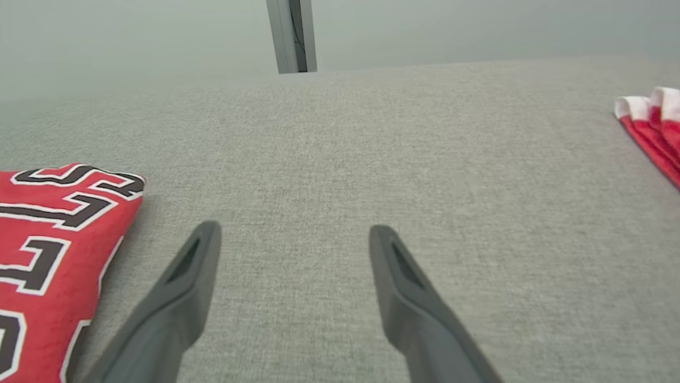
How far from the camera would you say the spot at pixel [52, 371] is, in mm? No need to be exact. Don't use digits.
One hundred twenty-three millimetres.

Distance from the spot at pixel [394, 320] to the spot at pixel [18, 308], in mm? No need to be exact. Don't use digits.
One hundred forty-six millimetres.

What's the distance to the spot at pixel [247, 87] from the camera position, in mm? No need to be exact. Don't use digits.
Three hundred fifty-four millimetres.

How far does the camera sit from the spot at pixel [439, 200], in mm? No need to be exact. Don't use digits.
Two hundred three millimetres.

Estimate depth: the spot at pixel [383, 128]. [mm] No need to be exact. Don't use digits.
Two hundred sixty-six millimetres.

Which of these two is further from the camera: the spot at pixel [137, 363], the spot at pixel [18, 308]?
The spot at pixel [18, 308].

